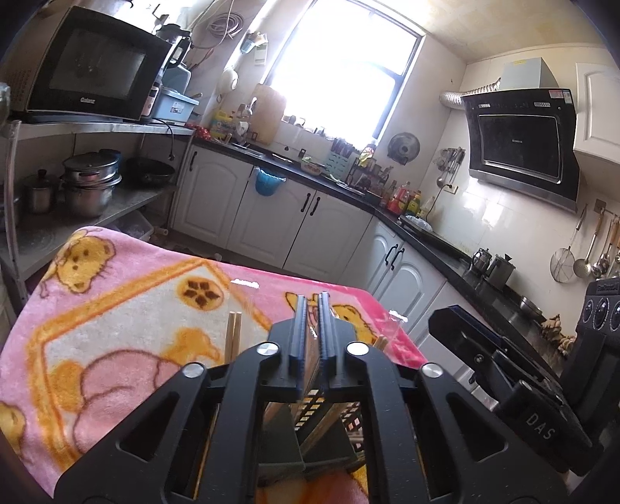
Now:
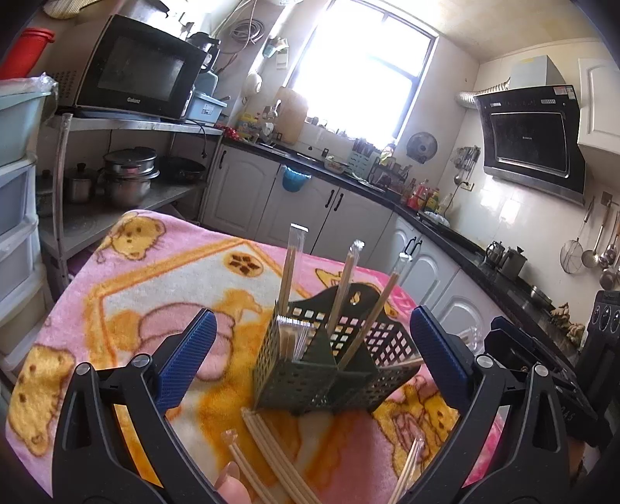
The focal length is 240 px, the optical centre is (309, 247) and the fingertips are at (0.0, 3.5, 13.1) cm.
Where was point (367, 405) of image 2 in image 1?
[345, 466]
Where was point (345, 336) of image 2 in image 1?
[312, 410]
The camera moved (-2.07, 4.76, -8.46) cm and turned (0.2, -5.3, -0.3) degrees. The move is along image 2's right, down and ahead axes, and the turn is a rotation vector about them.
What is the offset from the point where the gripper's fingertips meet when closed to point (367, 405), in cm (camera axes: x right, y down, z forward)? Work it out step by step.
Same point in image 1: (345, 466)
Lens distortion: too large to triangulate
Depth by eye ~ 26.9 cm
Right of the camera ~ 8.0 cm
Down from the camera ~ 21.7 cm
From the fingertips = (right, down, depth) - fingertips = (8.0, 21.7, 26.9) - (0.0, 3.5, 13.1) = (8.0, 18.2, 13.8) cm
Between the fingers? no
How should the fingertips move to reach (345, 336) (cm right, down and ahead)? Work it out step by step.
Same point in image 1: (312, 410)
Lens distortion: too large to triangulate
Depth by eye ~ 29.4 cm
Right of the camera ~ 4.8 cm
Down from the camera ~ 11.6 cm
From the fingertips = (right, down, depth) - fingertips = (4.8, 11.6, 29.4) - (0.0, 3.5, 13.1) = (4.8, 8.1, 16.3) cm
Between the fingers? no
